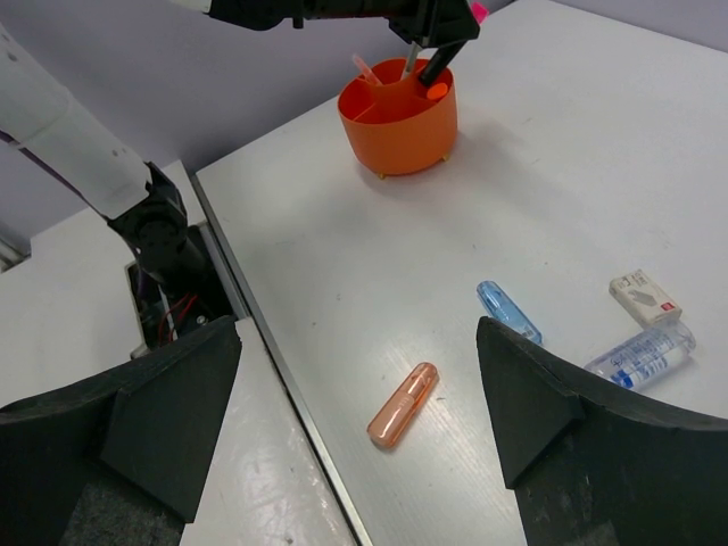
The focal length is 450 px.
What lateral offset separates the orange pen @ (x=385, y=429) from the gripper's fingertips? 0.015 m right
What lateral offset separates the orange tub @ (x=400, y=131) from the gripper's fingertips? 0.035 m right
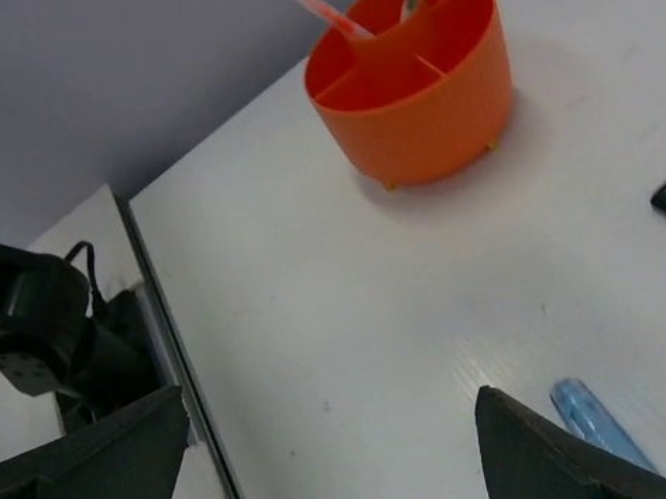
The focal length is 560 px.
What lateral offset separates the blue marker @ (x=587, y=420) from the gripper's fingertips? 0.134 m right
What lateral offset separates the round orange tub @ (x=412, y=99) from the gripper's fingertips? 0.044 m right
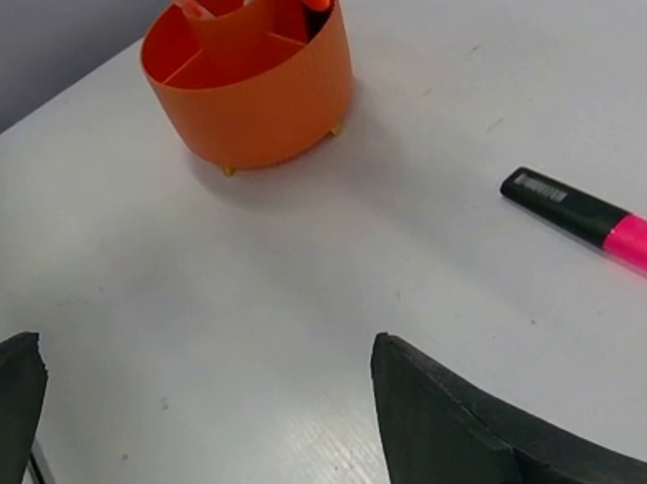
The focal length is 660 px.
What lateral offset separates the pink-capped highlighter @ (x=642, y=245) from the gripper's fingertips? 0.227 m right
